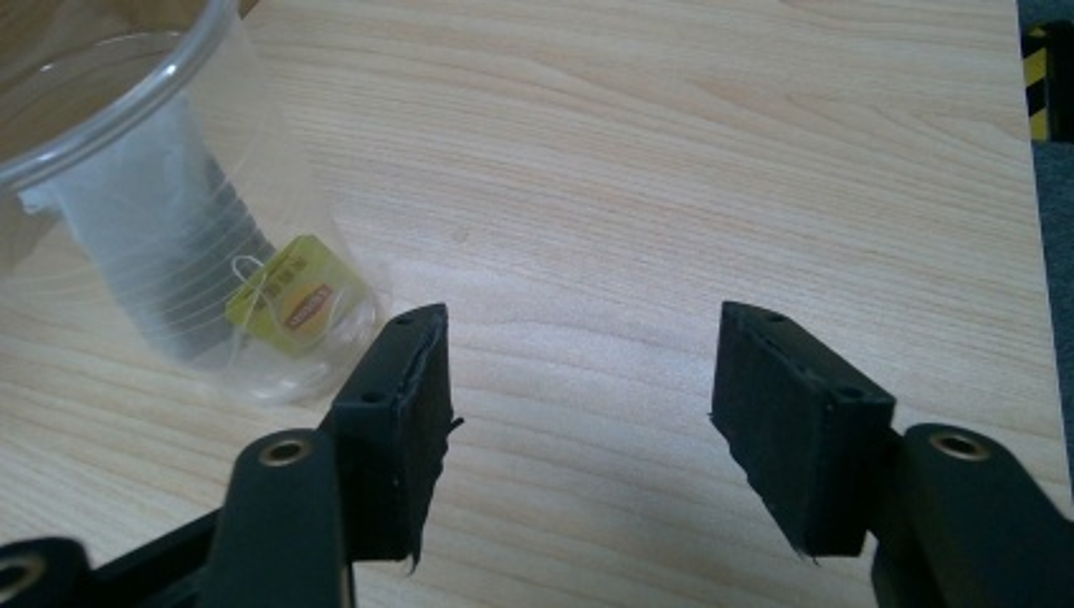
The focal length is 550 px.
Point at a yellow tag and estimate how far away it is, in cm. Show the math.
Pixel: (300, 295)
Opposite edges: (258, 335), (335, 258)
Size in the image = √((335 - 258)² + (335 - 258)²) = 109 px
Actual size ≈ 2.7 cm
Depth = focal length × actual size / size in the image = 550 × 2.7 / 109 = 13.6 cm
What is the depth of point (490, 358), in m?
0.15
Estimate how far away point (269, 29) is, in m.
0.24
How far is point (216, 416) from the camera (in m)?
0.15
